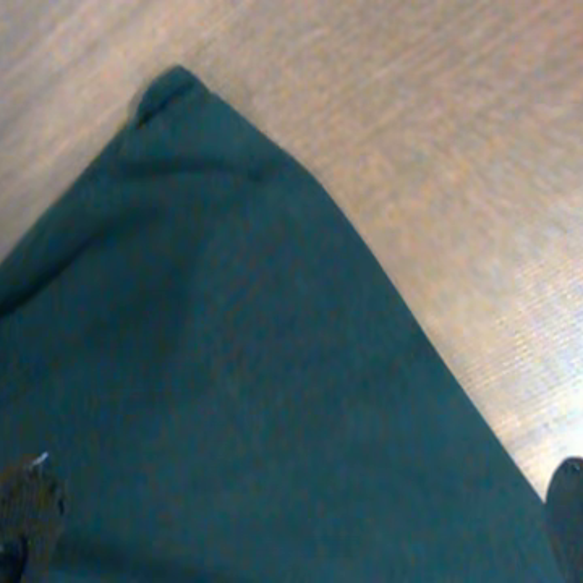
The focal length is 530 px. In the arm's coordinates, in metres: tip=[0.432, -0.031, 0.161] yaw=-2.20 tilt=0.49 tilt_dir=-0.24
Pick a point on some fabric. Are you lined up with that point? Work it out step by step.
Fabric: at (187, 347)
Where the gripper would land: (373, 368)
Error right in the picture ≈ -0.098 m
Error up in the picture ≈ 0.009 m
Picture right, in the arm's axes = (cos(yaw), sin(yaw)) = (cos(-2.20), sin(-2.20)) = (-0.589, -0.808)
Picture up, in the arm's axes = (-sin(yaw), cos(yaw)) = (0.808, -0.589)
Move = error right × picture right + error up × picture up = -0.098 × (-0.589, -0.808) + 0.009 × (0.808, -0.589) = (0.065, 0.074) m
Target = tip + move = (0.432, -0.031) + (0.065, 0.074) = (0.497, 0.043) m
Distance to move = √(0.065² + 0.074²) = 0.098 m
Lined up (within 0.02 m)? 0.098 ≥ 0.02, so no
